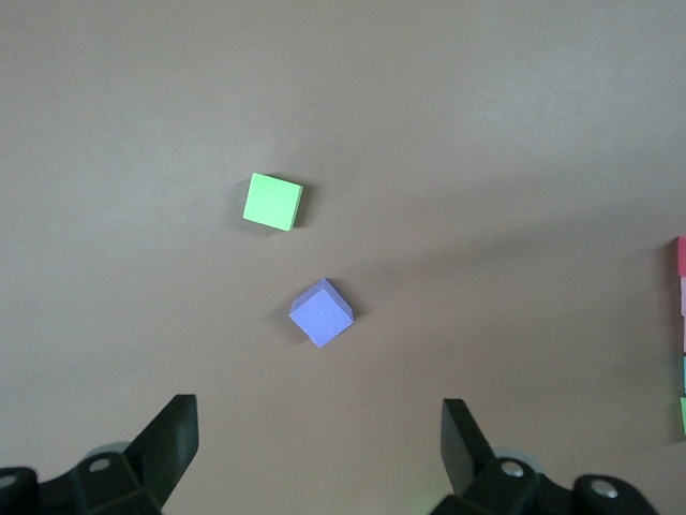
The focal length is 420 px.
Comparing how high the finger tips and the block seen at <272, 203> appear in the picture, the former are lower.
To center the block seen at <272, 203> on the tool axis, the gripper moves 3.2 in left and 4.1 in up.
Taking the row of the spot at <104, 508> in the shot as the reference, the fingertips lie above it.
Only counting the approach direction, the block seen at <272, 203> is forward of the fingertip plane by 14.3 in.
